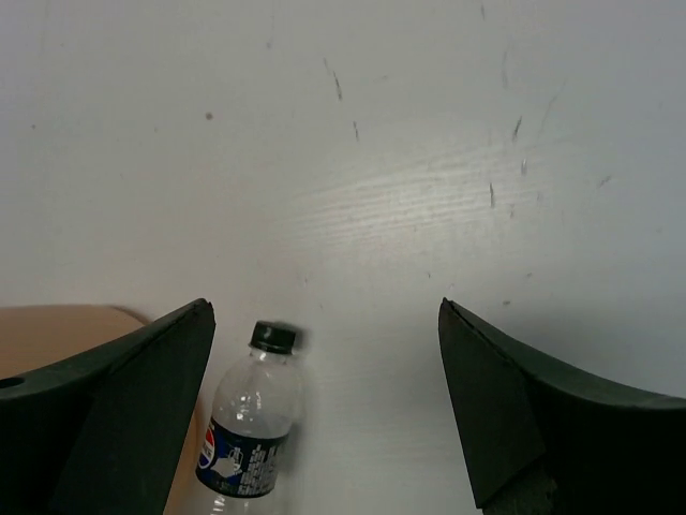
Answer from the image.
### I'd like the distance from the camera to pixel column 139, row 454.
A. 4.1 cm
B. 14.9 cm
C. 6.3 cm
D. 9.7 cm
D.

### I'd like the distance from the camera to pixel column 371, row 96.
A. 29.3 cm
B. 49.8 cm
A.

### I'd like the distance from the camera to pixel column 222, row 122.
A. 33.4 cm
B. 16.4 cm
A.

### I'd like the distance from the camera to pixel column 214, row 497.
A. 51.1 cm
B. 27.0 cm
C. 14.2 cm
B.

### I'd like the distance from the camera to pixel column 135, row 338.
A. 19.6 cm
B. 10.4 cm
B.

### I'd like the distance from the camera to pixel column 622, row 39.
A. 14.3 cm
B. 24.2 cm
B.

### Need depth of pixel column 510, row 163 from the camera.
A. 26.3 cm
B. 15.1 cm
A.

### Using depth, how far is pixel column 371, row 96 from pixel column 222, row 122?
A. 8.1 cm
B. 28.8 cm
C. 12.3 cm
D. 18.8 cm
C.

